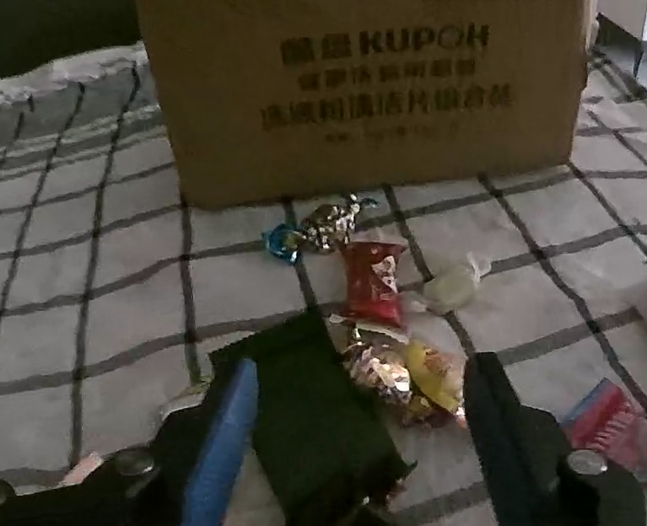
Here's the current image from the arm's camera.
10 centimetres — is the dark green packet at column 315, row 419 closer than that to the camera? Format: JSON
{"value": false}
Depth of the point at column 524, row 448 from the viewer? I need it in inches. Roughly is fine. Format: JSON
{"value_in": 3}
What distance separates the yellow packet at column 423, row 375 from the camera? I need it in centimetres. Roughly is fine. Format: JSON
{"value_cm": 19}
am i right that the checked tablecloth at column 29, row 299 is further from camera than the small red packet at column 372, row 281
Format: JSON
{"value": true}
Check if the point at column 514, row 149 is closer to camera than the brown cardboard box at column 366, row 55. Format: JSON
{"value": false}
